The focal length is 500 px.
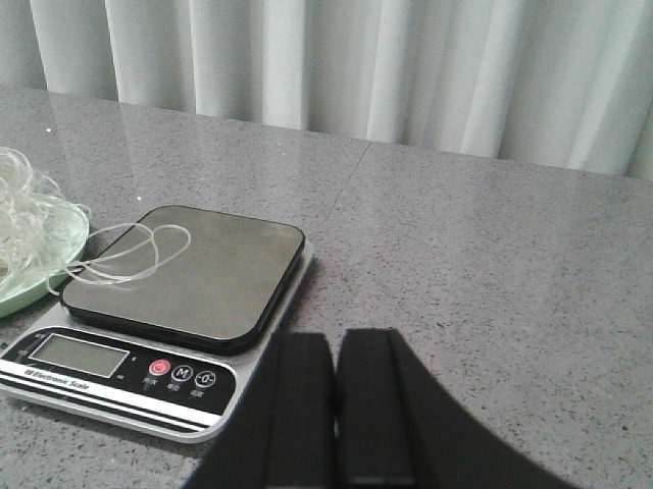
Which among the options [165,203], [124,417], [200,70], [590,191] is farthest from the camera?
[200,70]

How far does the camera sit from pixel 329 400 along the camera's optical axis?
3.36 inches

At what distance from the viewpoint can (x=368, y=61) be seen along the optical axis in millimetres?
684

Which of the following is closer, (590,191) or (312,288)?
(312,288)

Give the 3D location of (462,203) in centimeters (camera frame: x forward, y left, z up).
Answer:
(55.1, -15.3, 3.2)

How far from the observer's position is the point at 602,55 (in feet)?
1.99

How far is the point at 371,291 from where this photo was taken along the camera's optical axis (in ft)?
1.35

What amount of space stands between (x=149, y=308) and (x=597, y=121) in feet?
1.90

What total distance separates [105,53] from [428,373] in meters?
0.88

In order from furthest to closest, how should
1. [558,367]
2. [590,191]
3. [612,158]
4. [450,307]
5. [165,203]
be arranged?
[612,158]
[590,191]
[165,203]
[450,307]
[558,367]

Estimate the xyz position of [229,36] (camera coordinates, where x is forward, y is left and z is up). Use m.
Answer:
(0.727, 0.135, 0.283)

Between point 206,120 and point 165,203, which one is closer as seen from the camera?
point 165,203

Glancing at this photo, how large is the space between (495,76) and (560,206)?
188 mm

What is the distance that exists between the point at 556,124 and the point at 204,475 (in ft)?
2.30

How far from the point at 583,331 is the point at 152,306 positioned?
1.029 feet

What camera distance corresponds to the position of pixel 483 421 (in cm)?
31.0

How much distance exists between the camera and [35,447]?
11.02 inches

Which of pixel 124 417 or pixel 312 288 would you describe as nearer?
pixel 124 417

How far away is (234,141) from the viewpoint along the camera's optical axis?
25.33 inches

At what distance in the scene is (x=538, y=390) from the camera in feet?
1.09

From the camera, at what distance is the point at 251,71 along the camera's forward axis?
0.76 metres

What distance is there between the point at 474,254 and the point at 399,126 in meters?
0.29

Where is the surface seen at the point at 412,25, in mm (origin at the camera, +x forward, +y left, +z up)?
(643, -114, 263)
